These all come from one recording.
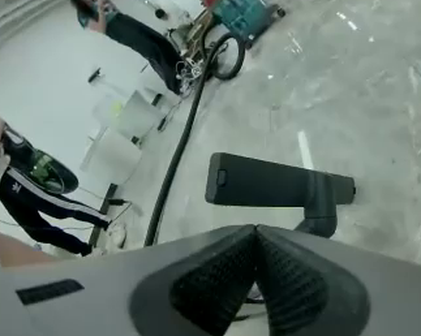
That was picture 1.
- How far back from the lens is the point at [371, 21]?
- 34.6 centimetres.
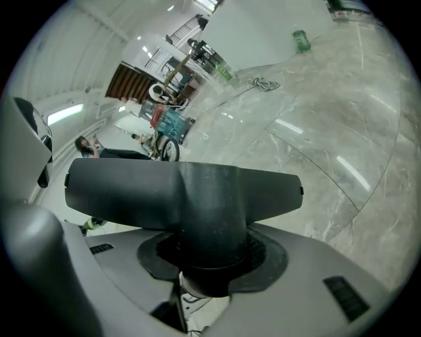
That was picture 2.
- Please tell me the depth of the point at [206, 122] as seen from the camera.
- 79.1 centimetres.
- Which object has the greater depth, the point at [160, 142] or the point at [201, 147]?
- The point at [160, 142].
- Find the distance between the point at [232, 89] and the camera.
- 71.2 centimetres.
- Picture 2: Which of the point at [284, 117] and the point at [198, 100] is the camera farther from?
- The point at [198, 100].
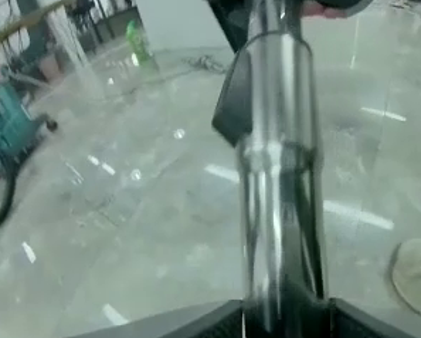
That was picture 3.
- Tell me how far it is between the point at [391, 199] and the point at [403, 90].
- 45.6 centimetres.
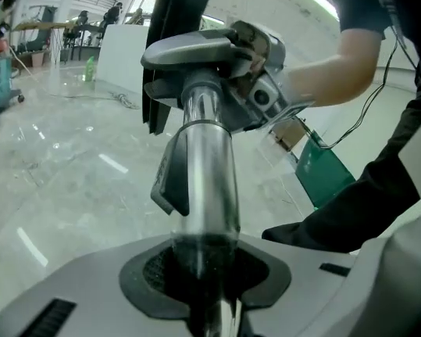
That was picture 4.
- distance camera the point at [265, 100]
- 11.4 centimetres.
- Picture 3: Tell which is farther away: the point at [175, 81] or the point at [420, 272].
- The point at [175, 81].
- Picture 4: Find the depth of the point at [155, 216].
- 28.0 centimetres.
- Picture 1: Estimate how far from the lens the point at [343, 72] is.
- 38.6 centimetres.
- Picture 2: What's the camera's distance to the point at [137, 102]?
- 238.4 centimetres.
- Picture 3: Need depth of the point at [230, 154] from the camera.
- 46.3 centimetres.
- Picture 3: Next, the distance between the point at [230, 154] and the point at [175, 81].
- 54.7 centimetres.
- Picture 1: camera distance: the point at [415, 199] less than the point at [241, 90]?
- Yes.
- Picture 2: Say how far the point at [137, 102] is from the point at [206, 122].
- 339.9 centimetres.
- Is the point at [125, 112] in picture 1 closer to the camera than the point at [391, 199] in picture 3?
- No.
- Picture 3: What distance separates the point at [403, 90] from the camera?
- 46.7 centimetres.
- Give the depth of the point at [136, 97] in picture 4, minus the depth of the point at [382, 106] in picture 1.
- 46.3 centimetres.
